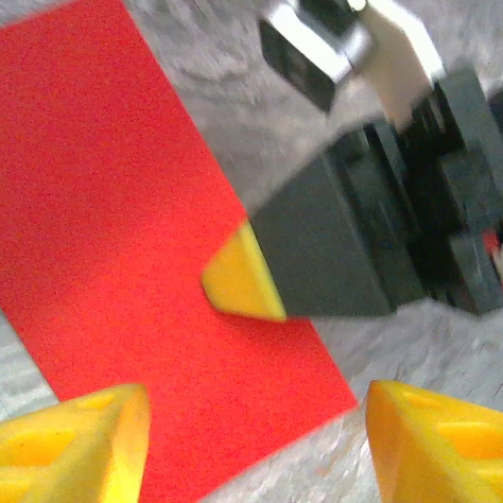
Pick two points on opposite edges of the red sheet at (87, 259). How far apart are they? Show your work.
Physical size: about 10.4 cm
Opposite edges: (3, 309), (224, 179)
Size in the image = sqrt((224 - 3)^2 + (309 - 179)^2) = 256 px
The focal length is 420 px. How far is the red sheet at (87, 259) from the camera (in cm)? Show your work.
Depth = focal length * physical size / size in the image = 420 * 10.4 / 256 = 17.1 cm
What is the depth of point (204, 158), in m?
0.192
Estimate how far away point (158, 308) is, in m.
0.175
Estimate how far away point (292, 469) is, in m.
0.192
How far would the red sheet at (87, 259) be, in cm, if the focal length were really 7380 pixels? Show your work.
Depth = focal length * physical size / size in the image = 7380 * 10.4 / 256 = 299.8 cm
